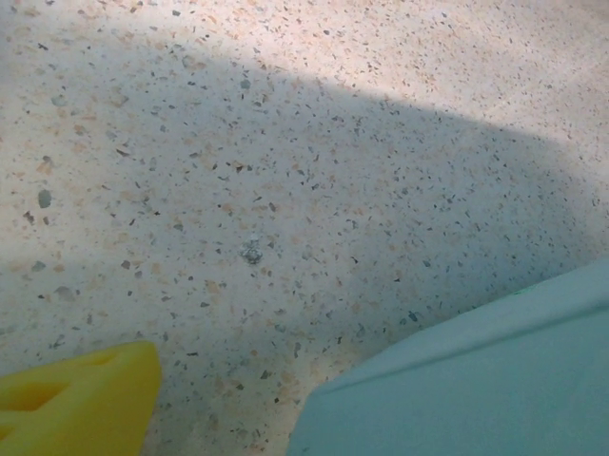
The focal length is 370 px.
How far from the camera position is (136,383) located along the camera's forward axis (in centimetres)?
8.3

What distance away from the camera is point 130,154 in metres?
0.122

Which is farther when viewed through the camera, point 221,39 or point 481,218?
point 481,218

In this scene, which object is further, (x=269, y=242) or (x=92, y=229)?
(x=269, y=242)

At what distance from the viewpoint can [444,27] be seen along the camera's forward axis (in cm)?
24.1

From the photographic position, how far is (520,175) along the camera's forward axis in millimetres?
224

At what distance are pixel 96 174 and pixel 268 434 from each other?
97 millimetres

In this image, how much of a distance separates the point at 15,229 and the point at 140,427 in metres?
0.064

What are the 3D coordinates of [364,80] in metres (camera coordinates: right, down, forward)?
(0.031, -0.075, 0.187)

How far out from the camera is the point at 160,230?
118 mm

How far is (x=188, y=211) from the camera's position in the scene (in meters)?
0.124

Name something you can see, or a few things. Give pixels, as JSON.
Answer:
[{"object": "teal card", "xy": [476, 389]}]

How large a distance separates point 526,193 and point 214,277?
194 mm

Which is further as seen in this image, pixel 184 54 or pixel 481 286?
pixel 481 286

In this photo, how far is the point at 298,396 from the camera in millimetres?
121

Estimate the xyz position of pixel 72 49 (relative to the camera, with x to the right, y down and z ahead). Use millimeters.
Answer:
(-78, -60, 124)

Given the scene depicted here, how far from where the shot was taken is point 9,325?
94 millimetres

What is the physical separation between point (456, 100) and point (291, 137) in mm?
122
